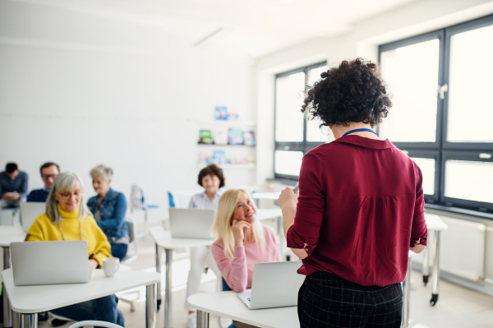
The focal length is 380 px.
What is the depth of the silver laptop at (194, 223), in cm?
285.4
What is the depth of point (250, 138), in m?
7.293
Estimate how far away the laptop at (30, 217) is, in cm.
306.6
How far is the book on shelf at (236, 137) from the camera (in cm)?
719.5
